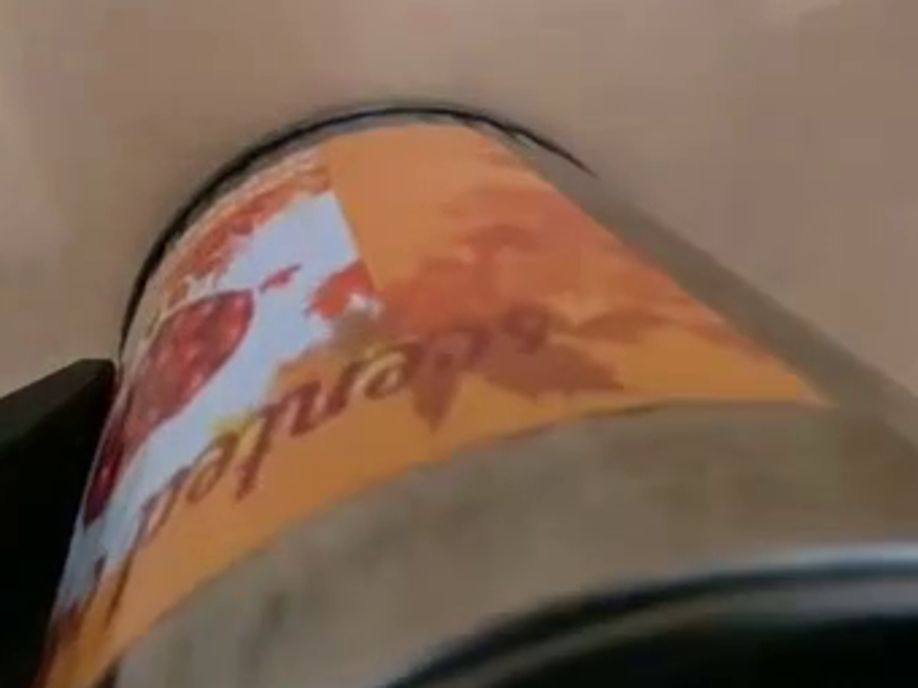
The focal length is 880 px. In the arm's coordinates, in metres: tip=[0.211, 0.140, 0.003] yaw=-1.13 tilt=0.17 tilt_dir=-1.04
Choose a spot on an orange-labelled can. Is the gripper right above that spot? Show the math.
Orange-labelled can: at (419, 392)
Where the gripper would land: (405, 323)
Error right in the picture ≈ -0.013 m
Error up in the picture ≈ 0.024 m, ignoring height (the point only appears below the landing spot because of the viewpoint)
Picture right, in the arm's axes = (cos(yaw), sin(yaw)) = (cos(-1.13), sin(-1.13)) = (0.427, -0.904)
Picture up, in the arm's axes = (-sin(yaw), cos(yaw)) = (0.904, 0.427)
Move = error right × picture right + error up × picture up = -0.013 × (0.427, -0.904) + 0.024 × (0.904, 0.427) = (0.016, 0.022) m
Target = tip + move = (0.211, 0.140) + (0.016, 0.022) = (0.227, 0.162) m
Length of the move = √(0.016² + 0.022²) = 0.027 m
Lined up (within 0.02 m)? 0.027 ≥ 0.02, so no
